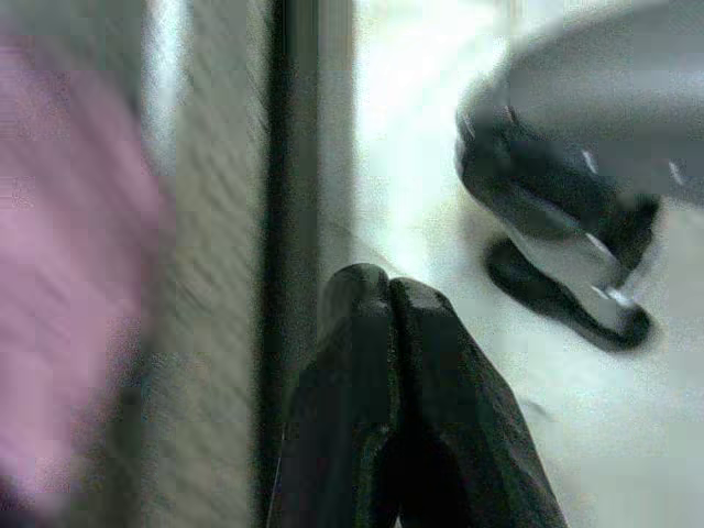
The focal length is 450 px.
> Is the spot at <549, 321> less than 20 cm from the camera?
no
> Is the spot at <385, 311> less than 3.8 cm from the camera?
no
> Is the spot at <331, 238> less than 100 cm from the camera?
yes
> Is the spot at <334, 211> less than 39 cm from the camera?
no
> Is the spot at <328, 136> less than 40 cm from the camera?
no
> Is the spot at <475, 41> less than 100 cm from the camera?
yes
